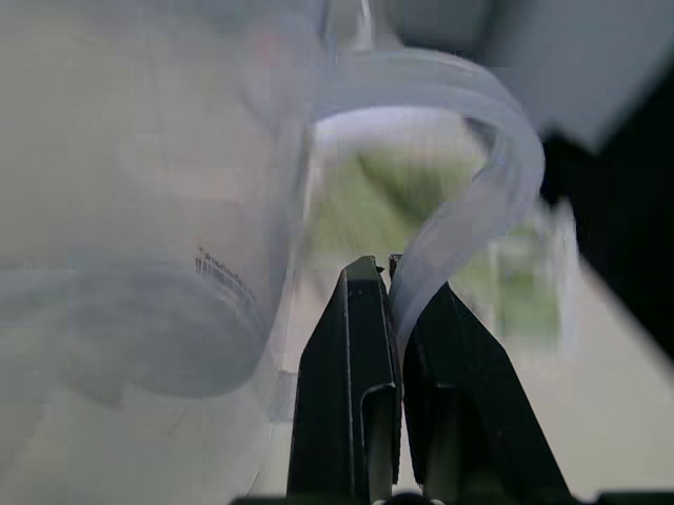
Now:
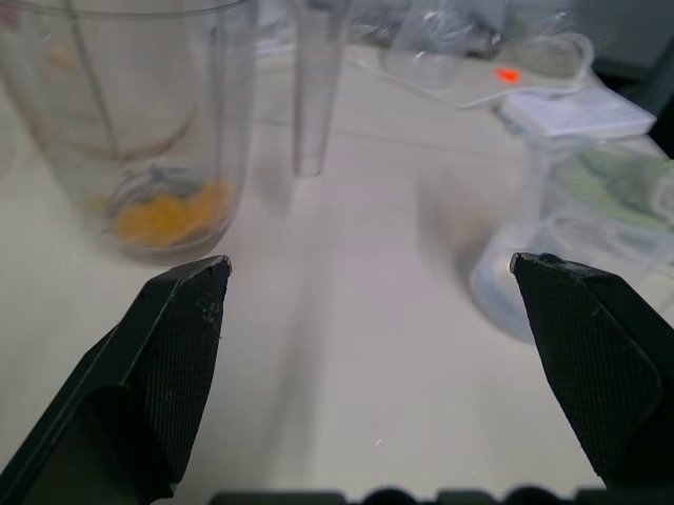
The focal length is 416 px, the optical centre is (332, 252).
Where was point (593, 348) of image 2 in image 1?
on the gripper
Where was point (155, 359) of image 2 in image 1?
on the gripper
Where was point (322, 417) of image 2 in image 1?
out of view
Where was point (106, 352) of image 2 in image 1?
on the gripper
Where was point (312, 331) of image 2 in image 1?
out of view
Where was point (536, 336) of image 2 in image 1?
on the gripper
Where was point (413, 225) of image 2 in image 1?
out of view
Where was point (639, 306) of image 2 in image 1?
on the gripper
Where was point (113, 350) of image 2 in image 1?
on the gripper
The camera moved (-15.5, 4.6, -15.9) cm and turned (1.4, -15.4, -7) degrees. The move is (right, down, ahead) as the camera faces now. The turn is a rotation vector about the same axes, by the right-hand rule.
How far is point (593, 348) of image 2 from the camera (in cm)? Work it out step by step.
In image 1: it moves with the camera, so can't triangulate
Estimated depth ≈ 7.0 cm
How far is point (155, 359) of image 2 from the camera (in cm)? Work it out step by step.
In image 1: it moves with the camera, so can't triangulate
Estimated depth ≈ 6.3 cm
